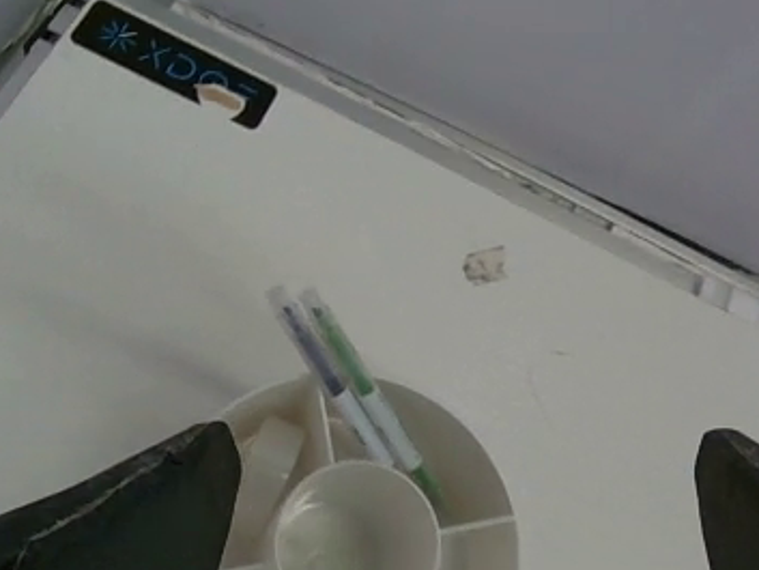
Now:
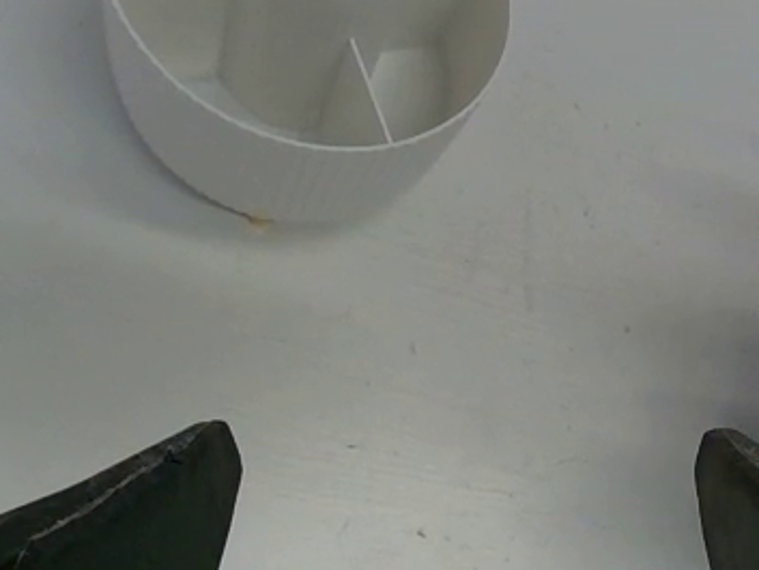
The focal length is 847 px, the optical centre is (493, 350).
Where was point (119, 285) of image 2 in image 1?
out of view
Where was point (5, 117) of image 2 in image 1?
out of view
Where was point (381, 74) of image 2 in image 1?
out of view
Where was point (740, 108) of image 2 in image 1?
out of view
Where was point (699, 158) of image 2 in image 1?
out of view
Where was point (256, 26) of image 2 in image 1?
out of view
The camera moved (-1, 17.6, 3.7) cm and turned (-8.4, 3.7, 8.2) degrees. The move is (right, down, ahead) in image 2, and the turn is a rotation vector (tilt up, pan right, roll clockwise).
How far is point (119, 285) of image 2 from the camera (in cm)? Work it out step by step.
Match in image 1: out of view, so can't triangulate
Depth ≈ 34.0 cm
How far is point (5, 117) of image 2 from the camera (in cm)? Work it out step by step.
Match in image 1: out of view, so can't triangulate
Depth ≈ 33.9 cm
